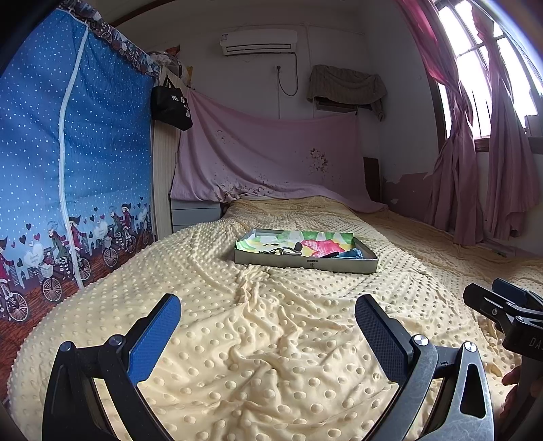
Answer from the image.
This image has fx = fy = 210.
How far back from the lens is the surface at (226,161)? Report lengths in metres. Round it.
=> 1.7 m
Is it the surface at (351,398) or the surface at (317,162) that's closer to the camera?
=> the surface at (351,398)
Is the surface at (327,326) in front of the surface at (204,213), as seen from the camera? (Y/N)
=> Y
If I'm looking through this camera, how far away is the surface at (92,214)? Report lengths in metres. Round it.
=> 0.7 m
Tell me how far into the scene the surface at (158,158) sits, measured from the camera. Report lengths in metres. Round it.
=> 1.3 m
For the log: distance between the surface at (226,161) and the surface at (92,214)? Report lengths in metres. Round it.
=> 1.2 m
